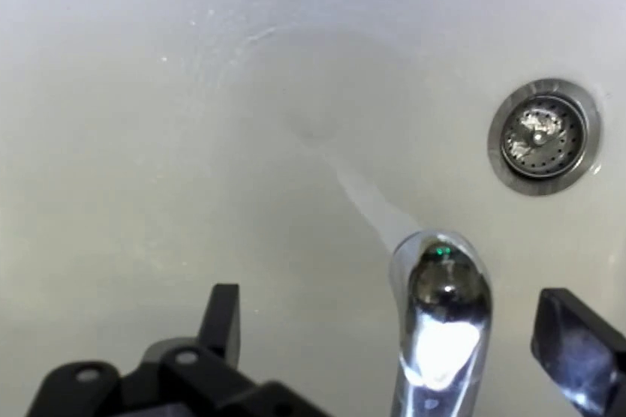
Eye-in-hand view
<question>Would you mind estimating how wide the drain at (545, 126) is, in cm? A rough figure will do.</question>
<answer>I'd estimate 11cm.</answer>
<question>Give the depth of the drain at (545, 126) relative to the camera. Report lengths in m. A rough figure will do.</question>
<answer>I'd say 0.53m.</answer>
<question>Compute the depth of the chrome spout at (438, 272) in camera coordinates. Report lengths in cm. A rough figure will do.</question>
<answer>Somewhere near 17cm.</answer>
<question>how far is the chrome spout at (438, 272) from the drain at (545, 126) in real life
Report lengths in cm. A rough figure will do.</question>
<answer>Somewhere around 43cm.</answer>
